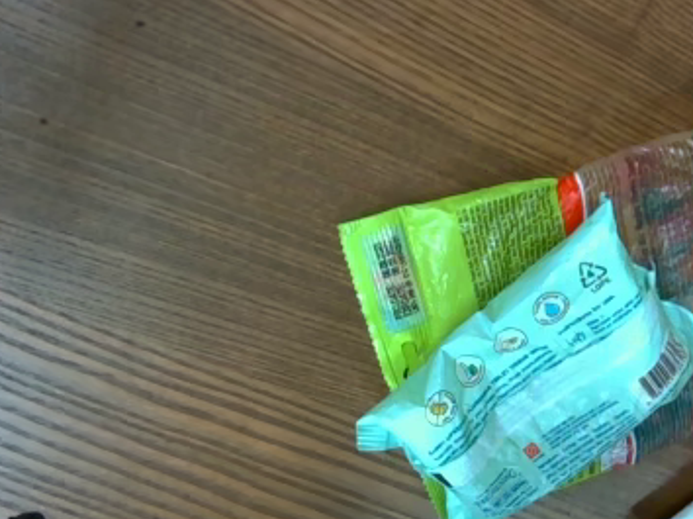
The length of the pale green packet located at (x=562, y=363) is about 11 centimetres.
